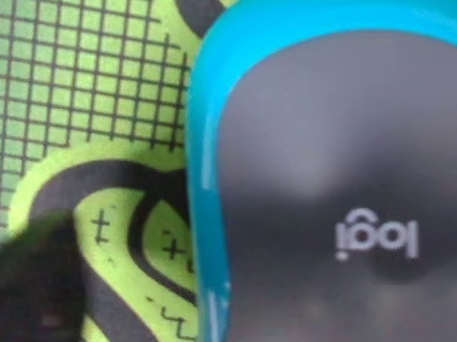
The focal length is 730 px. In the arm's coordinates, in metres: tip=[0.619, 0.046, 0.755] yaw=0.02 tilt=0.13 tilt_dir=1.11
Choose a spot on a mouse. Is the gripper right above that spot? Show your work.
Mouse: at (363, 181)
Going straight down, the gripper lands at: (341, 255)
Gap right in the image ≈ 0.001 m
Gap up in the image ≈ 0.023 m
Image right, in the arm's axes = (cos(yaw), sin(yaw)) = (cos(0.02), sin(0.02)) = (1.000, 0.020)
Image up, in the arm's axes = (-sin(yaw), cos(yaw)) = (-0.020, 1.000)
Move = gap right × image right + gap up × image up = 0.001 × (1.000, 0.020) + 0.023 × (-0.020, 1.000) = (0.001, 0.023) m
New position = tip + move = (0.619, 0.046) + (0.001, 0.023) = (0.620, 0.069) m
Length of the move = √(0.001² + 0.023²) = 0.023 m
Lined up (within 0.02 m)? 0.023 ≥ 0.02, so no
